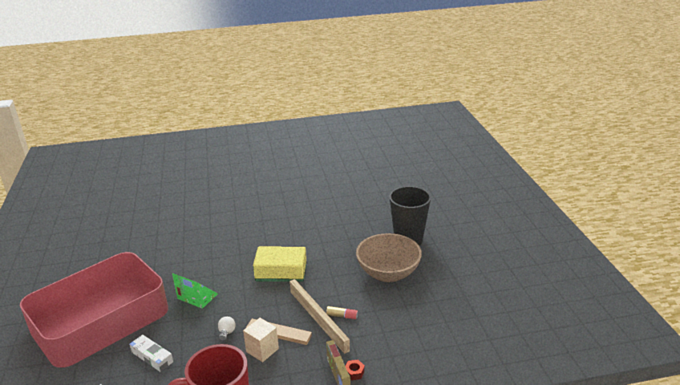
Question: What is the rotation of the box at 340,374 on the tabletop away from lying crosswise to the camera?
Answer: approximately 72°

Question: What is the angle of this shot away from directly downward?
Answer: approximately 59°

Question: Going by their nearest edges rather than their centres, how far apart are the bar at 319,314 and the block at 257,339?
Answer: approximately 79 mm

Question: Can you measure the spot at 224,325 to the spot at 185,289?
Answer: approximately 114 mm

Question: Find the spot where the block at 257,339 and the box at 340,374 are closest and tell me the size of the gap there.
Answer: approximately 80 mm

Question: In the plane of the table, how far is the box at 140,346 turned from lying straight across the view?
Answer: approximately 37°

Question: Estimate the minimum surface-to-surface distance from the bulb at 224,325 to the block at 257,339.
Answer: approximately 37 mm

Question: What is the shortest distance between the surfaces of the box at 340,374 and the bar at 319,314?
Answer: approximately 17 mm

